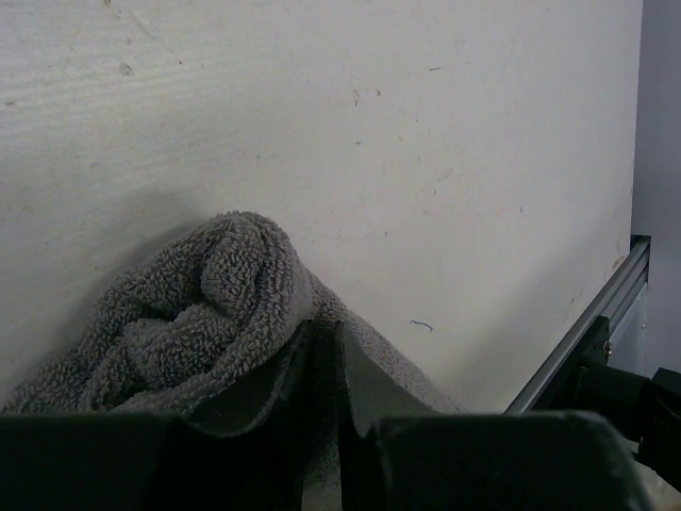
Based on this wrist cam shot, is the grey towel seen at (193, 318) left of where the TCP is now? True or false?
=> true
